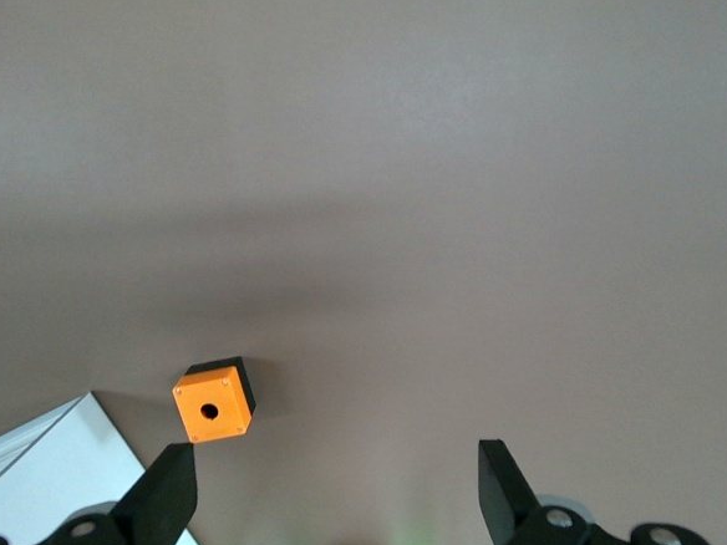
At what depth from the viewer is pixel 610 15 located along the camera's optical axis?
528 millimetres

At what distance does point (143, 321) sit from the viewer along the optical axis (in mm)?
625

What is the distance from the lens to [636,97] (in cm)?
55.1

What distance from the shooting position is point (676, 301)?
617 millimetres

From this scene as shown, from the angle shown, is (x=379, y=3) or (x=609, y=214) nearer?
(x=379, y=3)

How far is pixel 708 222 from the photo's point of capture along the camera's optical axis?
0.589m

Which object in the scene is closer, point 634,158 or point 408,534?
point 634,158

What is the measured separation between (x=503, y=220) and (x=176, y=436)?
1.732 feet

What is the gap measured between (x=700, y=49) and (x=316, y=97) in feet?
1.439

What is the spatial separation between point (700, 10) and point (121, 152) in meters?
0.678

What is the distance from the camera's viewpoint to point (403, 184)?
57.8cm

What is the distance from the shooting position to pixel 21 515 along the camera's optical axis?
47.6 centimetres

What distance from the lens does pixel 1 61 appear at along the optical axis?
54.3 cm

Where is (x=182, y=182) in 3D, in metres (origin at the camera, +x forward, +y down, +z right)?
(0.578, -0.108, -0.217)

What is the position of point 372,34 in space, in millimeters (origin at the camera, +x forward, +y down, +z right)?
(534, -266, 11)

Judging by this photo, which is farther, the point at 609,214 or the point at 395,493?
the point at 395,493

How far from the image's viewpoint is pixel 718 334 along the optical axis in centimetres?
62.9

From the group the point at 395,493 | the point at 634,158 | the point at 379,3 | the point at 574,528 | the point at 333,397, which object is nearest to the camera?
the point at 574,528

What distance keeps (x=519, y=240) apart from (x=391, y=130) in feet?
0.683

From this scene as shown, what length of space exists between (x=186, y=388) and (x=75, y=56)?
401mm

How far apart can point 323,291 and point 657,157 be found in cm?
43.8

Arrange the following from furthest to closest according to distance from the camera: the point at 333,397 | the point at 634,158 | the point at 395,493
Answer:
the point at 395,493 → the point at 333,397 → the point at 634,158

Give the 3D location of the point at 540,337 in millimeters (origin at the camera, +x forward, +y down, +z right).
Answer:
(631, 86, 234)
